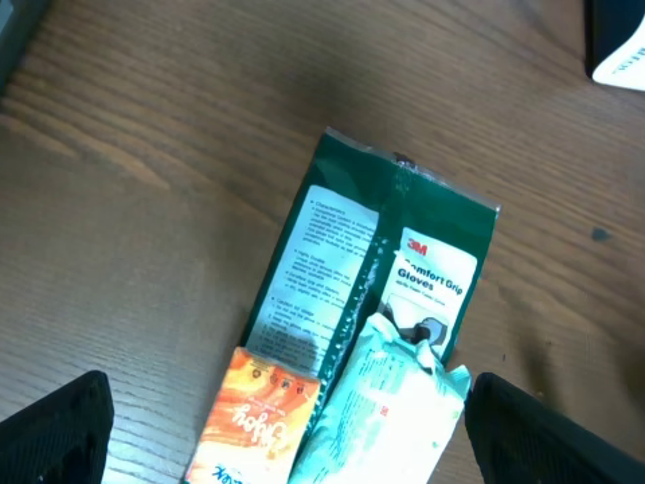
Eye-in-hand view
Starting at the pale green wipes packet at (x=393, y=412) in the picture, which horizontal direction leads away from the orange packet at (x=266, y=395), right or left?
Right.
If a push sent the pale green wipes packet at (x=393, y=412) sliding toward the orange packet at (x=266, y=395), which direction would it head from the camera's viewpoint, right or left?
Left.
